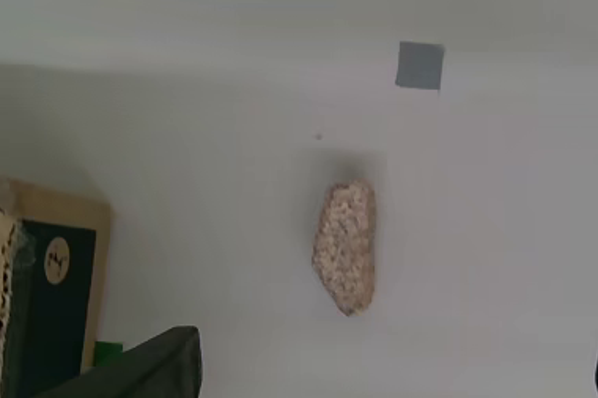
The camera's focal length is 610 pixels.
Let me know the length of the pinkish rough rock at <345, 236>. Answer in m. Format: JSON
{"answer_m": 0.065}
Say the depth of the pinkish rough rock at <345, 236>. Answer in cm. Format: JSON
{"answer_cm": 30.0}
